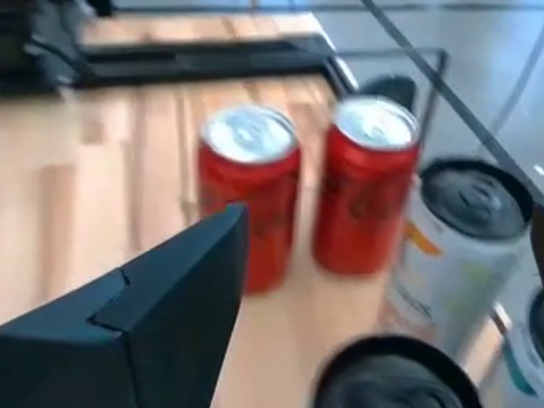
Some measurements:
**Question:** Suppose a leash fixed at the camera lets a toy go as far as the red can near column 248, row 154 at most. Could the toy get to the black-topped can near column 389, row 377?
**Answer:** yes

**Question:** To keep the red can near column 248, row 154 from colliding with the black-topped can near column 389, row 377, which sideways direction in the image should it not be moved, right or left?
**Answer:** right

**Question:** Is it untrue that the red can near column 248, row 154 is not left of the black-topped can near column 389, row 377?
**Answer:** yes

